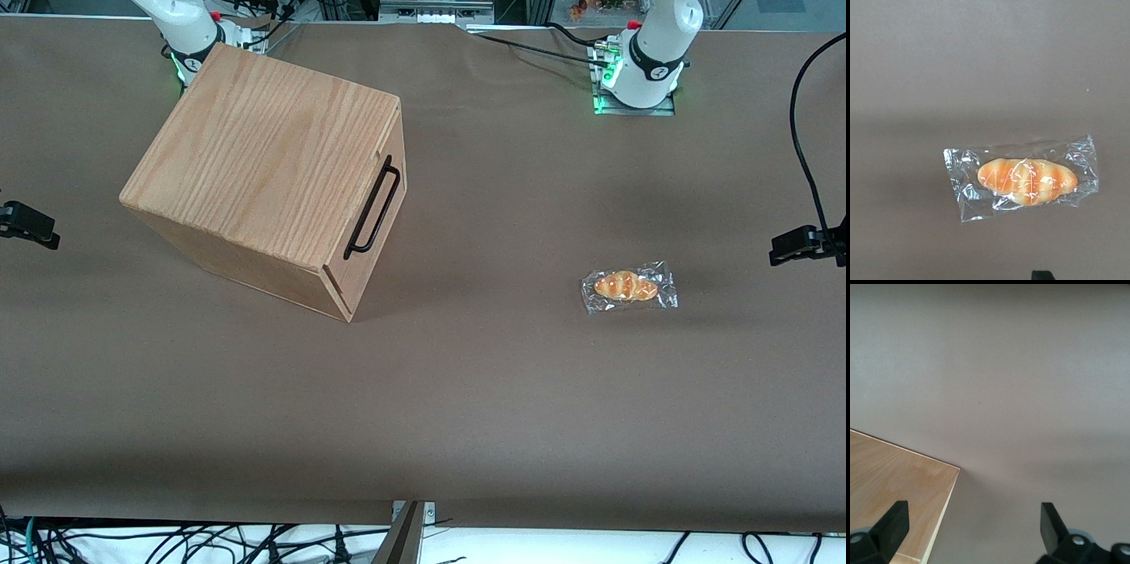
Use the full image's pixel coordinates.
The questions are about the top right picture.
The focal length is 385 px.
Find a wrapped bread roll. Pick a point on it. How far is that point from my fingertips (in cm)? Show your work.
Where the fingertips would meet: at (915, 256), depth ≈ 16.3 cm
Wrapped bread roll: at (1025, 178), depth ≈ 50.3 cm
Forward = object depth - fingertip depth = 50.3 - 16.3 = 34.0 cm
Right of the fingertips ≈ 11.9 cm
Down from the fingertips ≈ 0.6 cm
Total distance = √(forward² + right² + down²) = √(34.0² + 11.9² + 0.6²) = 36.0 cm
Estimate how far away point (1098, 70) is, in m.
0.510
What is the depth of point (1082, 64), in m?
0.509
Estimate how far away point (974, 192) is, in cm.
53.3
